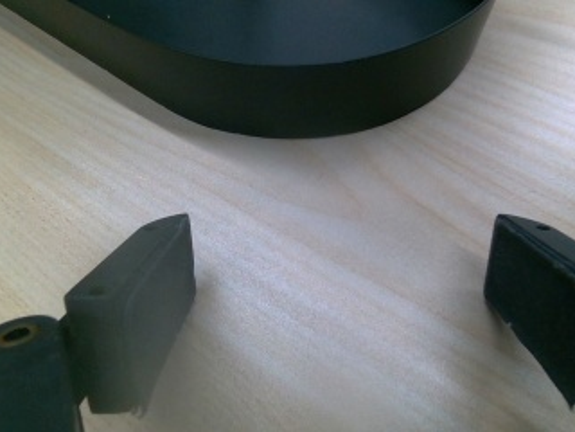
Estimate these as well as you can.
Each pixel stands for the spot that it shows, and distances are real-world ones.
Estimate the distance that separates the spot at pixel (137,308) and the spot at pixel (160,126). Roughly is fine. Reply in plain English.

Best guess: 8 centimetres.

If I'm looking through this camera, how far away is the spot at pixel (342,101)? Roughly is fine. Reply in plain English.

It's 11 centimetres away.

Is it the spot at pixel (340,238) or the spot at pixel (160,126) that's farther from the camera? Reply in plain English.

The spot at pixel (160,126) is the farther one.

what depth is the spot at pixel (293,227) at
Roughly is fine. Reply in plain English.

It's roughly 11 centimetres from the lens.

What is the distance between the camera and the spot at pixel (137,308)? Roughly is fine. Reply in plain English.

About 6 centimetres from the camera.

